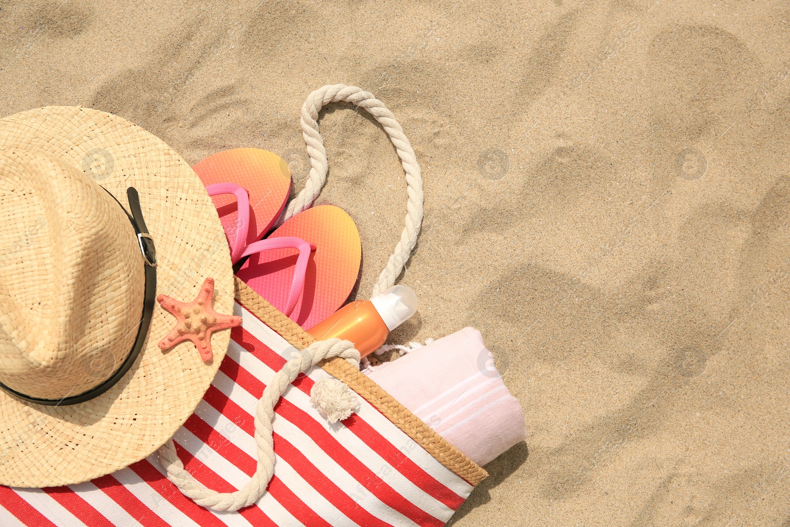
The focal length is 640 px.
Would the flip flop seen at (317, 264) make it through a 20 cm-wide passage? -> Yes.
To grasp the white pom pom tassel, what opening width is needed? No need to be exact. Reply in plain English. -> It measures about 5 cm.
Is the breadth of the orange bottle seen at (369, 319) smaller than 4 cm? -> No.
